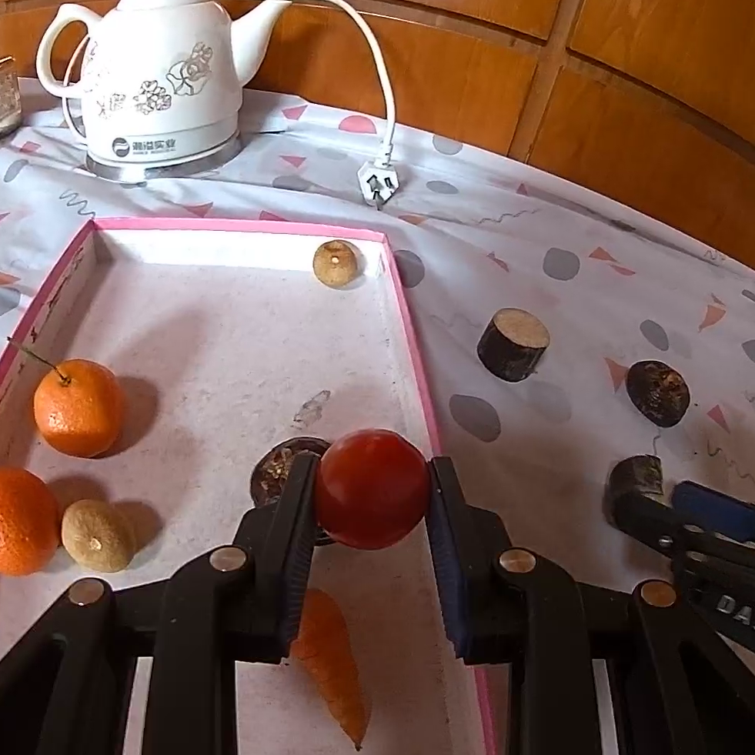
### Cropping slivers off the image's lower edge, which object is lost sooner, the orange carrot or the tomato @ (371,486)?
The orange carrot.

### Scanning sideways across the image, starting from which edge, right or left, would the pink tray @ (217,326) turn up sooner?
Left.

